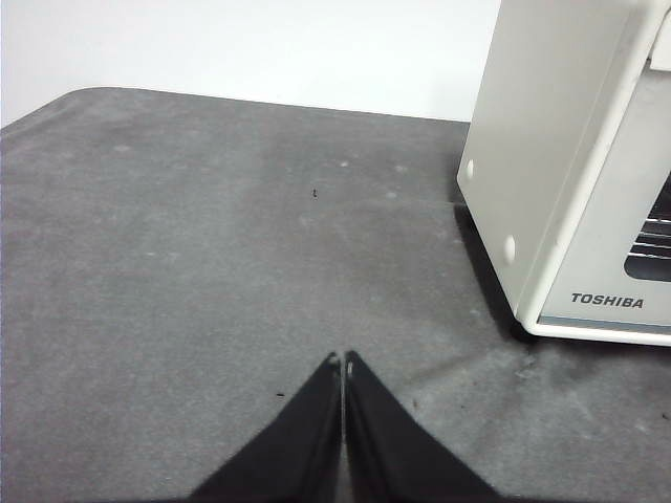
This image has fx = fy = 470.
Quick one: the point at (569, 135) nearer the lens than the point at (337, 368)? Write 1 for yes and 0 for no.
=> 0
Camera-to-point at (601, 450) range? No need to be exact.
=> 25 centimeters
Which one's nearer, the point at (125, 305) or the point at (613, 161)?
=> the point at (613, 161)
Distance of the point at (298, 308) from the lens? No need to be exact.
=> 32 centimeters
